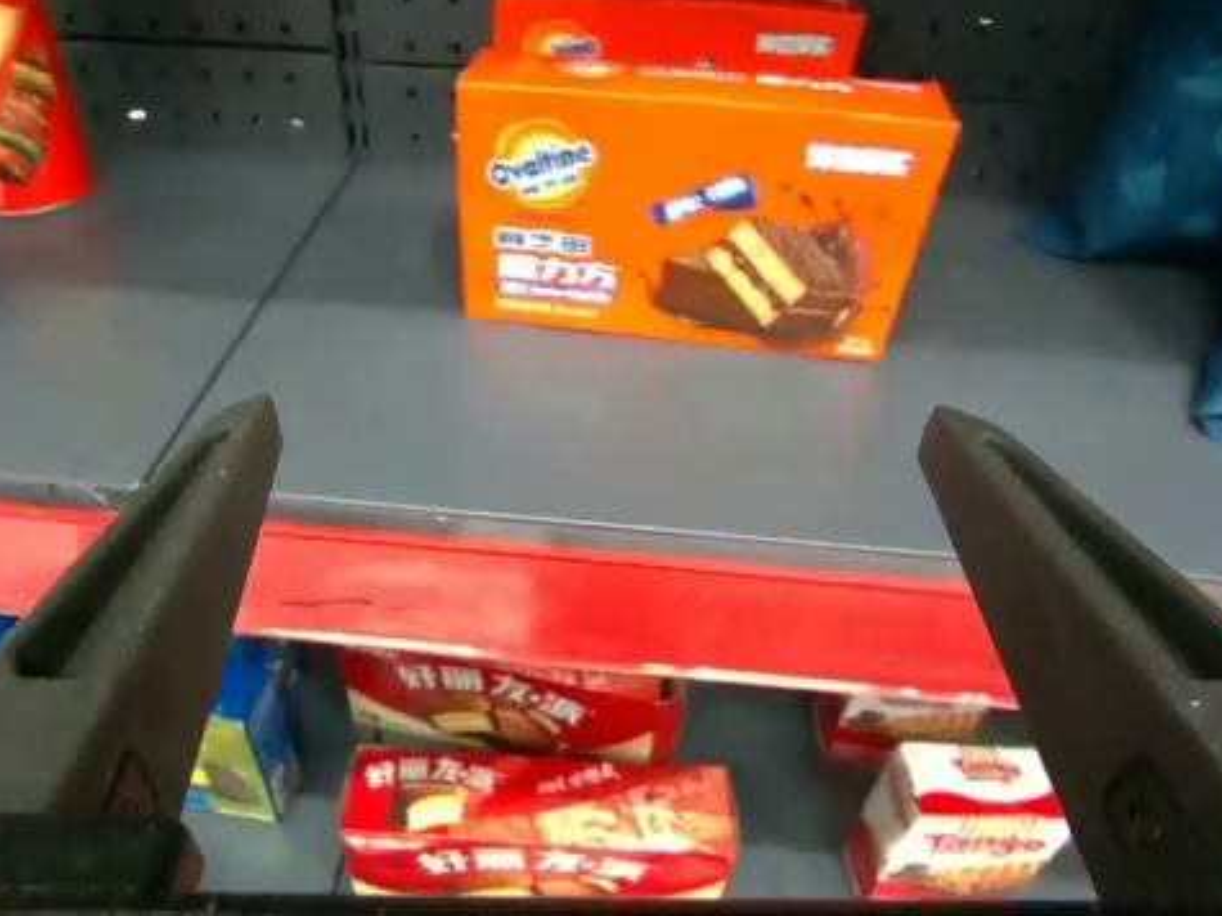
As seen in the frame, should the orange box located at (x=695, y=204) be carried up or down to reach the grey shelf board located at (x=479, y=428)?
A. down B. up
A.
To get the orange box located at (x=695, y=204) over to the grey shelf board located at (x=479, y=428), would it have to go right or left in the image?
A. right B. left
B.
I need to know whether the orange box located at (x=695, y=204) is too wide for fingers that open to 6 cm. Is it?
A. Yes B. No
A.
